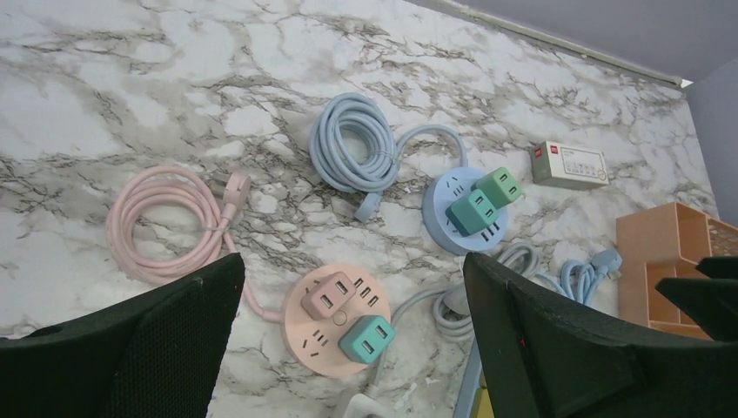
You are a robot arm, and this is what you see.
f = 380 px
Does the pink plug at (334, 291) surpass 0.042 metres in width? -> no
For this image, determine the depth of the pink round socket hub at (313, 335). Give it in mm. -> roughly 358 millimetres
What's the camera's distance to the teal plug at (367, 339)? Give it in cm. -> roughly 32.9 centimetres
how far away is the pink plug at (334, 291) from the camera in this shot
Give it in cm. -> roughly 33.0 centimetres
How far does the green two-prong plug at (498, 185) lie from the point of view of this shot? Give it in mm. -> roughly 433 millimetres
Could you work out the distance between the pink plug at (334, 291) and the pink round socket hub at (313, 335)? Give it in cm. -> roughly 6.0 centimetres
